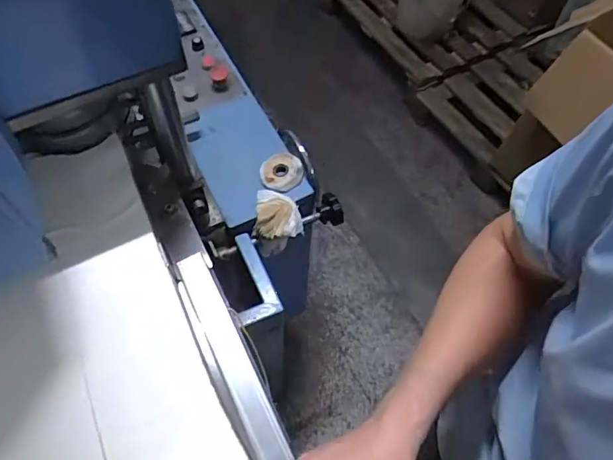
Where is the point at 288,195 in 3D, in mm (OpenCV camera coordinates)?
(-32, -58, 793)

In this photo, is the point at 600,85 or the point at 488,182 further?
the point at 488,182

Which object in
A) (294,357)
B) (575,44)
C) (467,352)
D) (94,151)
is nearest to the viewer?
(467,352)

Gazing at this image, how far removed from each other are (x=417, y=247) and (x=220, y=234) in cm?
101.4

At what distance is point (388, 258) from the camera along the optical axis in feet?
5.361

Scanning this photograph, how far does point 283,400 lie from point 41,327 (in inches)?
37.23

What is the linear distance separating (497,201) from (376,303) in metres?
0.547

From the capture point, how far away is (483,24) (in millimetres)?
1664

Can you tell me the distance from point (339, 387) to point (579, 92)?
0.973 m

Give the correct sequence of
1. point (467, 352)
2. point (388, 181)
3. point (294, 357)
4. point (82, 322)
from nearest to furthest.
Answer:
point (467, 352), point (82, 322), point (294, 357), point (388, 181)

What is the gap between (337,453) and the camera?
369mm

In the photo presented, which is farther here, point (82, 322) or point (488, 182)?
point (488, 182)

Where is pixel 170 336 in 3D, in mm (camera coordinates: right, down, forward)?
(-148, 115, 503)

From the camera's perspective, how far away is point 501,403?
0.472m

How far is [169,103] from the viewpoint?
1.710ft

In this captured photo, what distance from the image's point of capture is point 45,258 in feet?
1.666

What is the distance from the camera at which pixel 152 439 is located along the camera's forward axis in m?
0.459

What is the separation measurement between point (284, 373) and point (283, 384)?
0.095 ft

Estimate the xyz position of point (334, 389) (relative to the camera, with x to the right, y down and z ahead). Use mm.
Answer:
(76, 445, 1330)

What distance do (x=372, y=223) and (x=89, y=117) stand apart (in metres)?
1.131

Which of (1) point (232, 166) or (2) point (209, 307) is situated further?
(1) point (232, 166)

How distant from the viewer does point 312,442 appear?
4.223ft

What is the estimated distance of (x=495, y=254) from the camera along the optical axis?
17.81 inches
